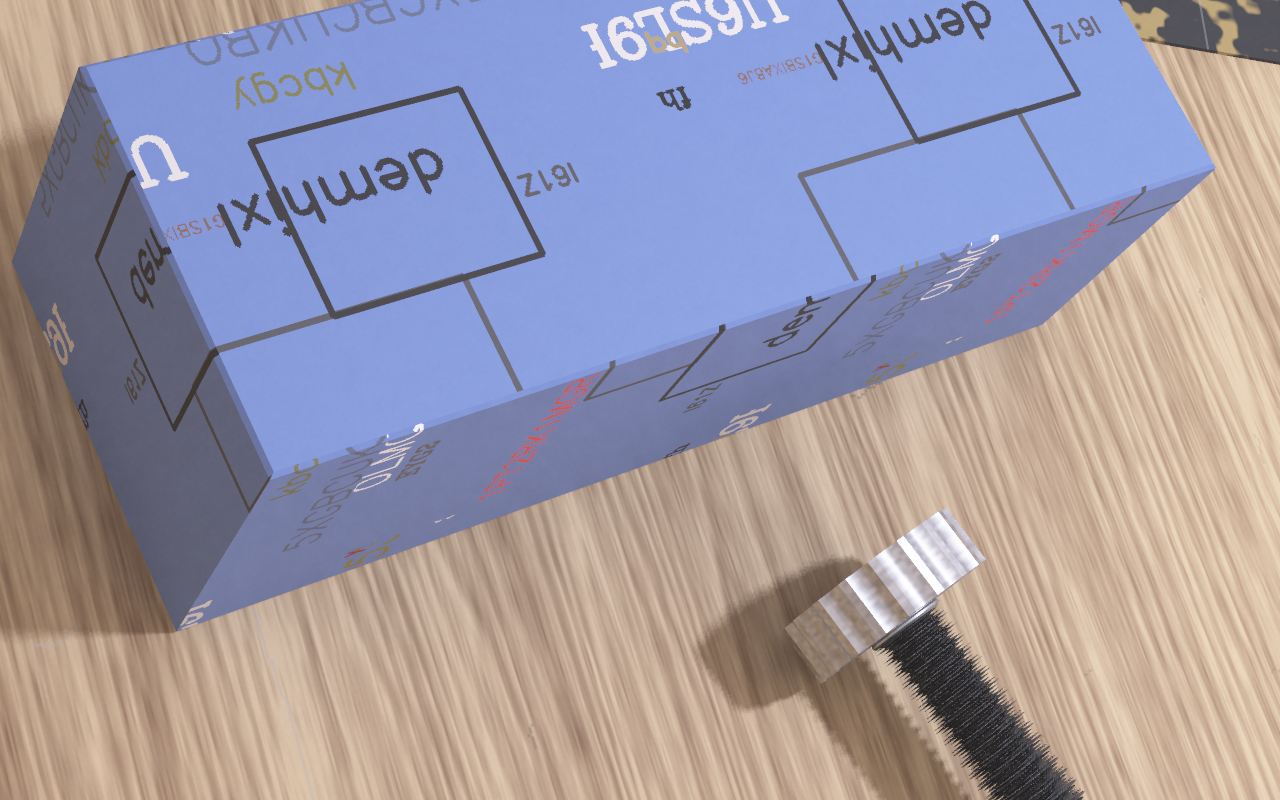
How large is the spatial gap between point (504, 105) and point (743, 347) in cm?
5.9

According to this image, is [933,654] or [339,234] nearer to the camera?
[339,234]

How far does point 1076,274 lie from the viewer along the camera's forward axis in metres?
0.52

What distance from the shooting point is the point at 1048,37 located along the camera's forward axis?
0.49m

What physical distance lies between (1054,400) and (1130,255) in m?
0.04

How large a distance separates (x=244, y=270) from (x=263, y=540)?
4.6cm

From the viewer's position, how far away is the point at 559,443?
456 millimetres

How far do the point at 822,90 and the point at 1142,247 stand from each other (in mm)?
132

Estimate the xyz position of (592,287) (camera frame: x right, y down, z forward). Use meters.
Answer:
(-0.008, -0.019, 0.431)

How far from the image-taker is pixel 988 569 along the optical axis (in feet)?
1.71

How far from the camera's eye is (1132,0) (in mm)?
600

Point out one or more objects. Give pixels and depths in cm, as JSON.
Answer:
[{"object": "box", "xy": [552, 246], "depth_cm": 43.1}]

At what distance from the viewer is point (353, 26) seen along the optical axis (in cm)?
43.5

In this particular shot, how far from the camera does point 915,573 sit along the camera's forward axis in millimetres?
468

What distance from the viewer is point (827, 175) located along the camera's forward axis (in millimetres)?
458

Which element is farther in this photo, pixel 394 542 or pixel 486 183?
pixel 394 542

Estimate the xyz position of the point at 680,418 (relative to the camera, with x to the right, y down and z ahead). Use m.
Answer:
(0.007, 0.003, 0.479)

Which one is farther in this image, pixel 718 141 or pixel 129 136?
pixel 718 141
